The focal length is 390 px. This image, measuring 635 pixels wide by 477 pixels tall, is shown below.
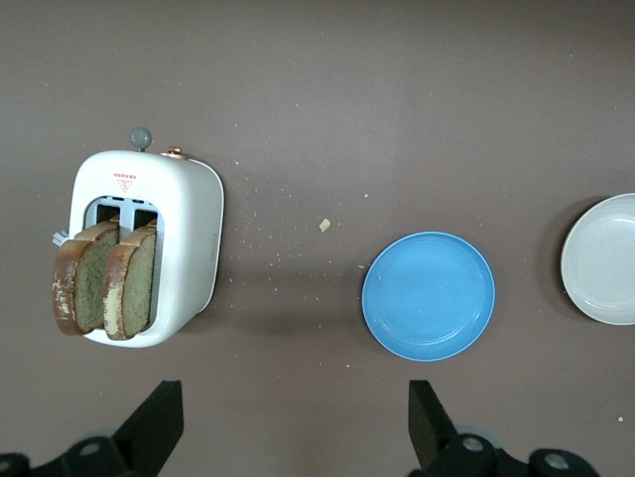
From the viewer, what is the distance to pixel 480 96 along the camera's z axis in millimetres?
555

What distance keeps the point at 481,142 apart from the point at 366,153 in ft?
0.559

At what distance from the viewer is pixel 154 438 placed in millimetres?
126

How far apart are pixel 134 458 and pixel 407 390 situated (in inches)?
22.25

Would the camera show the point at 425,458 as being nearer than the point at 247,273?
Yes

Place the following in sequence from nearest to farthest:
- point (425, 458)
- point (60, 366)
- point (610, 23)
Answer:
point (425, 458)
point (610, 23)
point (60, 366)

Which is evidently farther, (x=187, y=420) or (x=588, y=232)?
(x=187, y=420)

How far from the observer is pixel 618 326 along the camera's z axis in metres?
0.602

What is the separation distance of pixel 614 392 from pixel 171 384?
735 mm

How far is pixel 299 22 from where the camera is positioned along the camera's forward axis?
54.1 cm

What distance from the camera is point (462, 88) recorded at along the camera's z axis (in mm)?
554

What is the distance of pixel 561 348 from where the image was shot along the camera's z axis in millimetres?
607

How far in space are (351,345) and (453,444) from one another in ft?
1.679

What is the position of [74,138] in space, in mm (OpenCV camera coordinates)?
(-363, -154, 562)

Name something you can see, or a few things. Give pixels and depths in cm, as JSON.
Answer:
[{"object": "white toaster", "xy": [184, 223], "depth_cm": 42.6}, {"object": "blue plate", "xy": [428, 294], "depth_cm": 59.0}]

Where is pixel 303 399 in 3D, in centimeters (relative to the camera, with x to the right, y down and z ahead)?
(-2.8, 25.3, 61.8)

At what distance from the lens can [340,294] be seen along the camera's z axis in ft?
1.951

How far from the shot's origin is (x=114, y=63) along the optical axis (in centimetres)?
54.8
